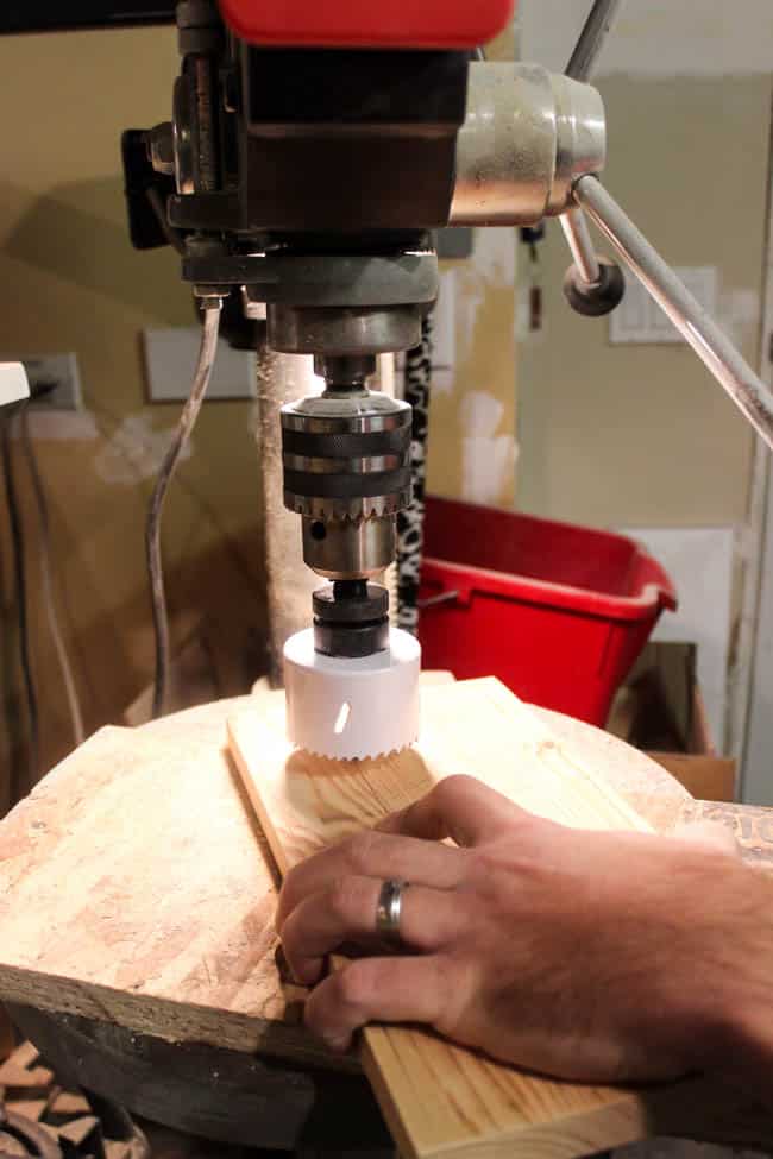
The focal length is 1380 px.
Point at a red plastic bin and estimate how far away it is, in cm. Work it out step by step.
Pixel: (535, 604)
Edge pixels: (423, 566), (645, 642)
Span in the image = sqrt((645 - 423)**2 + (642 - 566)**2) = 235 px
True span ~ 21.0 cm
Depth = focal length * true span / span in the image = 1380 * 21.0 / 235 = 123.3 cm
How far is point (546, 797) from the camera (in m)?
0.79
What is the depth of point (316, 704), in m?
0.79
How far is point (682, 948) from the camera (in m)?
0.66
